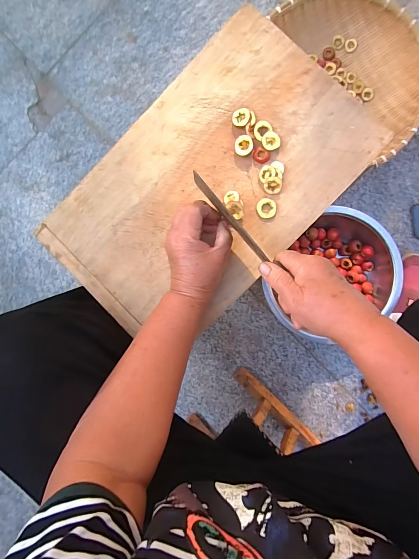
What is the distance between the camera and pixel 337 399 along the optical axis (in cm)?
74.8

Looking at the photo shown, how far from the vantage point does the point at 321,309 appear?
1.005 ft

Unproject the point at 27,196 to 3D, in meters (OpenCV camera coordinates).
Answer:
(-0.462, -0.214, 0.824)

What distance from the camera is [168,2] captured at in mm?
727

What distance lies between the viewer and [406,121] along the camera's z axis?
0.634 meters

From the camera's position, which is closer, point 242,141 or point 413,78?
point 242,141

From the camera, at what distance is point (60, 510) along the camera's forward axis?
0.268 m

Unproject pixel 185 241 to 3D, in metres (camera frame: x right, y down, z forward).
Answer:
(-0.029, -0.048, 0.391)

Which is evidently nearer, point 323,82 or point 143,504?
point 143,504

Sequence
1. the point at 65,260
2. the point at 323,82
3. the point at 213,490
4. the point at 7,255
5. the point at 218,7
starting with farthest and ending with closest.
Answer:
the point at 7,255, the point at 218,7, the point at 65,260, the point at 323,82, the point at 213,490

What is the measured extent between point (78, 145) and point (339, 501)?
87.3 cm

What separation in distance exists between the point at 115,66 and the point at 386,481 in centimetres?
96.0

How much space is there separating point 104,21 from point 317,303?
87.2 cm

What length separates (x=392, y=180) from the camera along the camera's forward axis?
2.254ft

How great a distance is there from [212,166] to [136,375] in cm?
29.0

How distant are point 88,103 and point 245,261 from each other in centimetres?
63.7

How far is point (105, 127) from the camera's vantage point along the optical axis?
2.571 feet

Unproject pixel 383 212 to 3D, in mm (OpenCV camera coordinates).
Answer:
(398, -153, 698)

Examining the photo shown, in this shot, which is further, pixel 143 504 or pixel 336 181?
pixel 336 181

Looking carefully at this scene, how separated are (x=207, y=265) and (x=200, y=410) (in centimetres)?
50.9

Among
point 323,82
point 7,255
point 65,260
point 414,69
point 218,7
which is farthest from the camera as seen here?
point 7,255

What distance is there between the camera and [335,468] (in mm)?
413

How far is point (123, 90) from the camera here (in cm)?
76.8
